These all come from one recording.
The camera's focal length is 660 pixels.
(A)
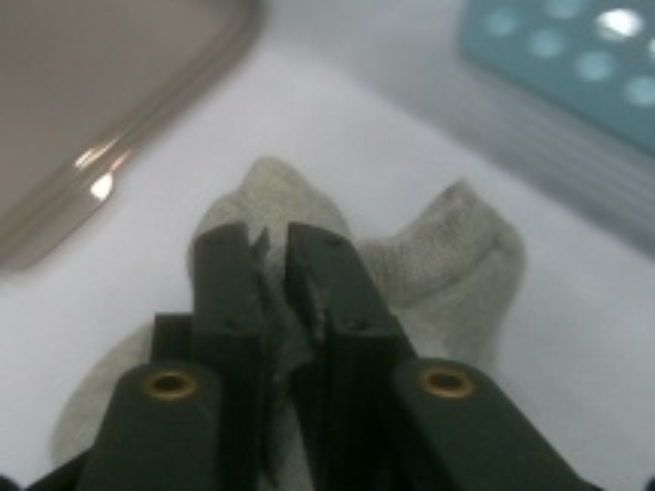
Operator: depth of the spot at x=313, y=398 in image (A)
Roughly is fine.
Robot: 82 millimetres.
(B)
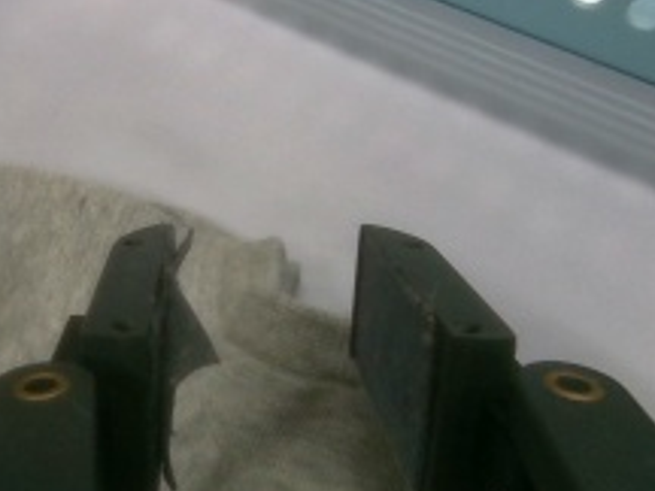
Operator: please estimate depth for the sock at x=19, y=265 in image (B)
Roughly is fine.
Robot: 141 millimetres.
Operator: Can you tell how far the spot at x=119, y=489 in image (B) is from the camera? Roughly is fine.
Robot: 69 millimetres.
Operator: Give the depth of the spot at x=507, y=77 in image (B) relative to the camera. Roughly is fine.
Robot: 198 millimetres.
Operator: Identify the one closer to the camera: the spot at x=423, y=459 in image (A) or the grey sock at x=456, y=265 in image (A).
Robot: The spot at x=423, y=459 in image (A).
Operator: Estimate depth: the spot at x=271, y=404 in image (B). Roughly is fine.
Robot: 130 millimetres.
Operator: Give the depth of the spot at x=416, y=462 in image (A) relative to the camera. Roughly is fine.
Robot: 65 millimetres.
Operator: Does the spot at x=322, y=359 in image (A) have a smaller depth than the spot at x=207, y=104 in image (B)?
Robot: Yes.
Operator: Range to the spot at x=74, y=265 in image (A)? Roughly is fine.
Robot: 186 millimetres.
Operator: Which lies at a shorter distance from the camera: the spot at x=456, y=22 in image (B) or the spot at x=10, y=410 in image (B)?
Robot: The spot at x=10, y=410 in image (B).
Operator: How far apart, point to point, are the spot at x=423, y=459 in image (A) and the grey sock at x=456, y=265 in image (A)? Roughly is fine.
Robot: 115 millimetres.
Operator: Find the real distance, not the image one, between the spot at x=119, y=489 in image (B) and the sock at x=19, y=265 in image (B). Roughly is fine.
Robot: 89 millimetres.
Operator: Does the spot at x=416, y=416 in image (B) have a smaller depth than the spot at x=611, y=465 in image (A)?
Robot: Yes.
